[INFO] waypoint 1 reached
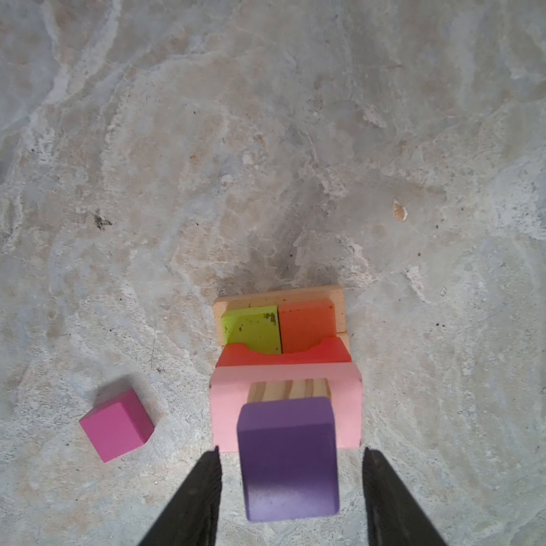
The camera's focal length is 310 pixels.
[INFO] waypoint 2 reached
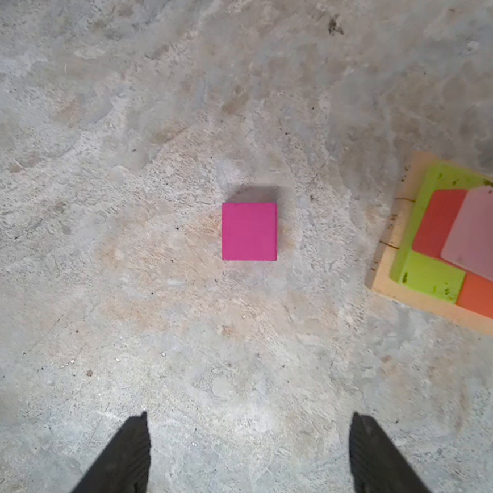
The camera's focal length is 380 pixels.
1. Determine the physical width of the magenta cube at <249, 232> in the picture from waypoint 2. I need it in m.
I'd say 0.030 m.
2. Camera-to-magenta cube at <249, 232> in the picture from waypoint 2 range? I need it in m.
That's 0.208 m.
